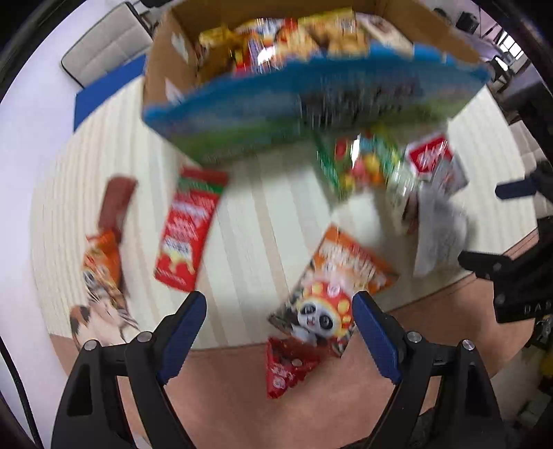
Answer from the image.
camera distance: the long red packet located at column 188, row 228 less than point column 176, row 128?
No.
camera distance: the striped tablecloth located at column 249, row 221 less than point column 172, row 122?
No.
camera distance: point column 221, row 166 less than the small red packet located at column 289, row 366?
No.
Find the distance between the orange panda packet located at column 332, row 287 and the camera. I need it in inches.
The orange panda packet located at column 332, row 287 sits about 8.1 in away.
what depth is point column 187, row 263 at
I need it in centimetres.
Estimated at 22.4 cm.
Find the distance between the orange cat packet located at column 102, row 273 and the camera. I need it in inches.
Roughly 8.5 in.
